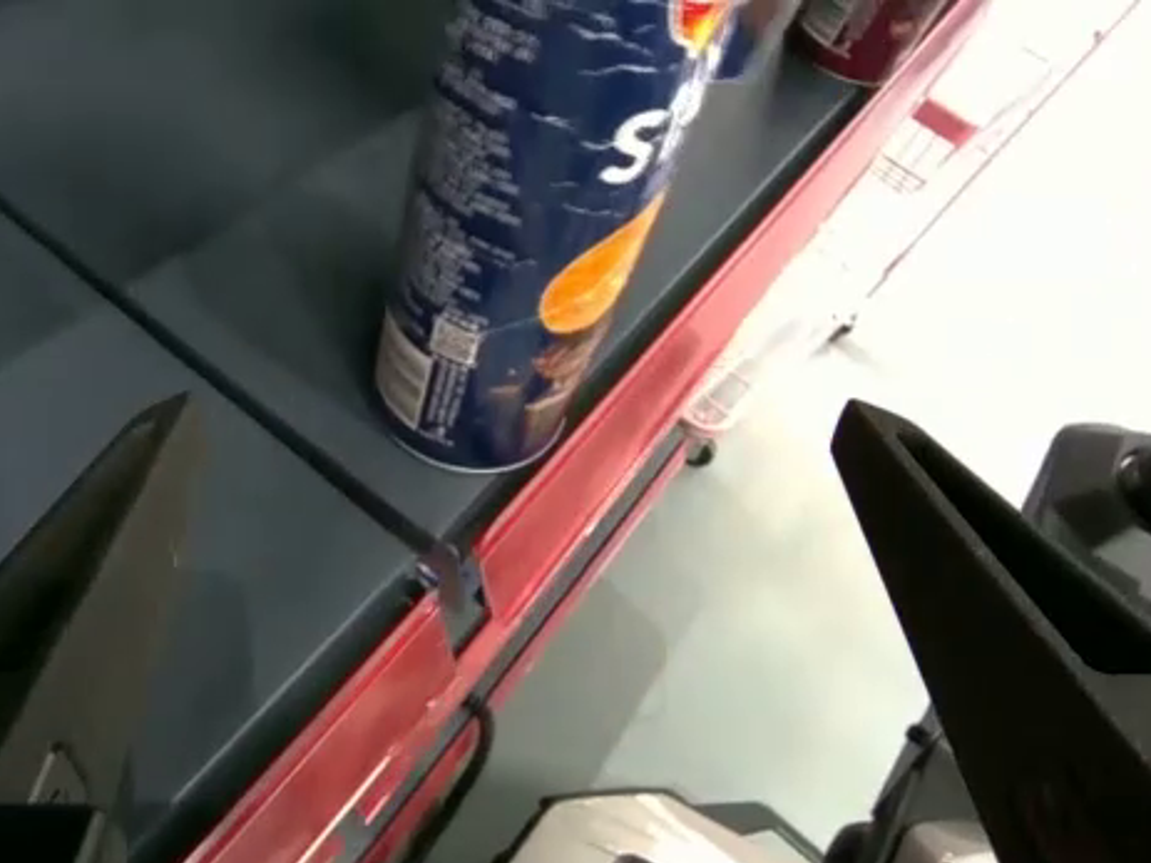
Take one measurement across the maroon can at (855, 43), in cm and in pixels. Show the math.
True span: about 6.0 cm
Opposite edges: (796, 43), (916, 43)
Span in the image = 916 - 796 = 120 px
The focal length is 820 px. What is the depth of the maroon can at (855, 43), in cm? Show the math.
Distance from the camera = focal length * true span / span in the image = 820 * 6.0 / 120 = 41.0 cm
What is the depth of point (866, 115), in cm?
43.0
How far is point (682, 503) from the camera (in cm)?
140.9
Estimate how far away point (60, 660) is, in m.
0.08
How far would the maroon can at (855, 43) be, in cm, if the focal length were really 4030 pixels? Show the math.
Distance from the camera = focal length * true span / span in the image = 4030 * 6.0 / 120 = 201.5 cm
